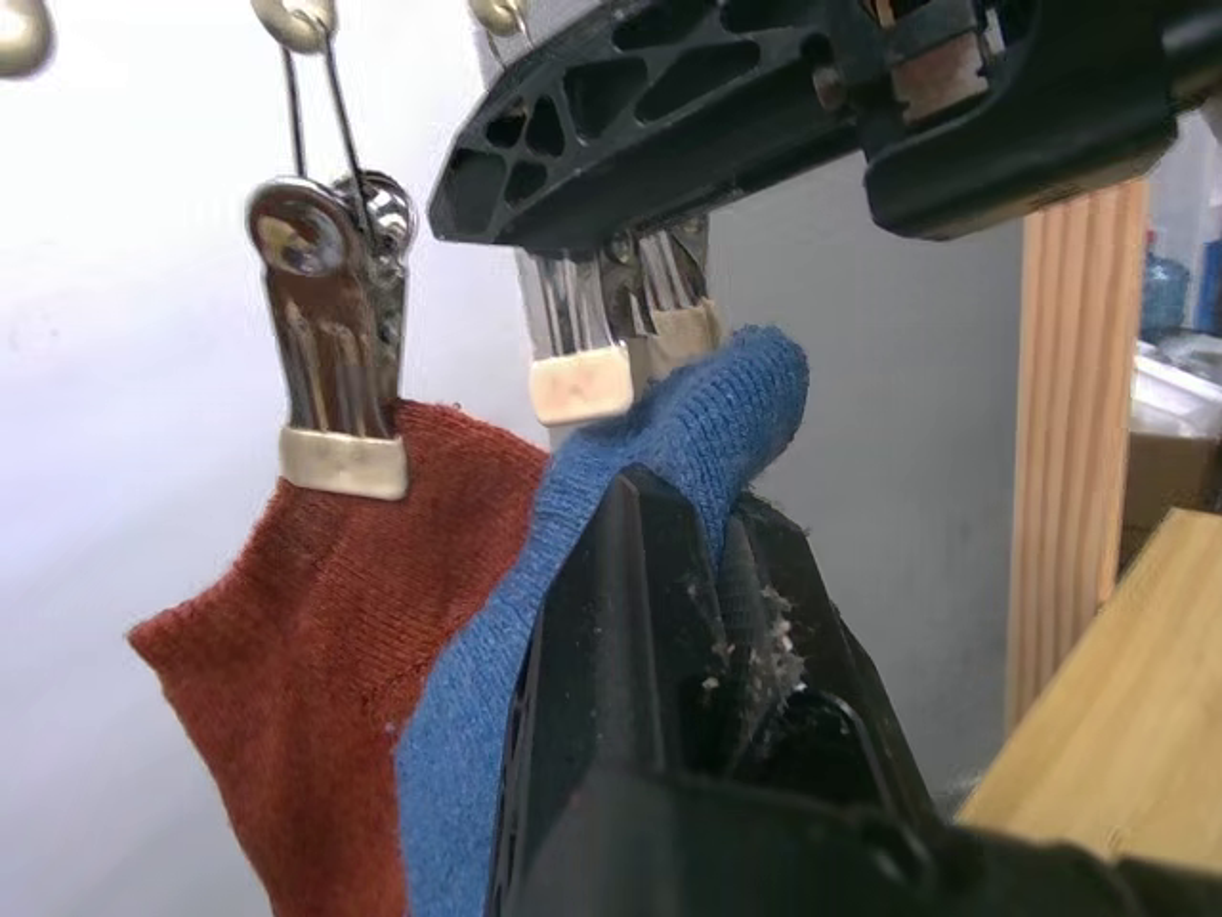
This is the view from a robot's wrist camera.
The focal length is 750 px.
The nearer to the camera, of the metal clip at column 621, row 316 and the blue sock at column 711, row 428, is the blue sock.
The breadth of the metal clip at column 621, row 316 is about 3.1 centimeters.
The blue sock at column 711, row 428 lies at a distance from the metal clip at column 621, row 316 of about 3.4 centimeters.
